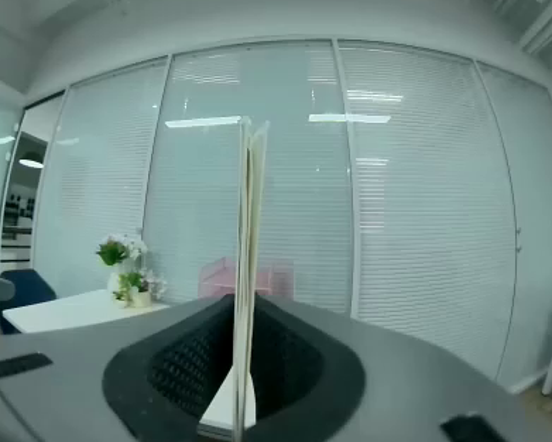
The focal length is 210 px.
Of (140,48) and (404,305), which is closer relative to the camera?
(404,305)

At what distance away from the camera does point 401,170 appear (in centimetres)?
105.5

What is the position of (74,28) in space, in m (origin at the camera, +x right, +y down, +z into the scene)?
(-2.559, -2.396, 1.266)

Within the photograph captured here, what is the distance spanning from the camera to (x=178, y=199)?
106.0 centimetres

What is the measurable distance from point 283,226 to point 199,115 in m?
0.813

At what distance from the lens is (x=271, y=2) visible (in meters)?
1.160

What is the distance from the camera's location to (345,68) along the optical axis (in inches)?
43.71

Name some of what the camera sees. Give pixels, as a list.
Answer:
- notebook (247,285)

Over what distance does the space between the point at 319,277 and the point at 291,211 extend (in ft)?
1.125

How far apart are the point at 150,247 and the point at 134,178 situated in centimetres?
43.4

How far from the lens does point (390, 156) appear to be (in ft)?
3.484

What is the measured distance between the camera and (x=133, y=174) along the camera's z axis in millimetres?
1082

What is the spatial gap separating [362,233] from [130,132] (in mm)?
1514

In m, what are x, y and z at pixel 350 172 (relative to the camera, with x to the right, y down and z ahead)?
(0.386, -0.235, 1.055)

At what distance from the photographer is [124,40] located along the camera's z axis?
1.181 meters

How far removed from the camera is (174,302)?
1.019 meters

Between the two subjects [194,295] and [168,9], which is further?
[168,9]
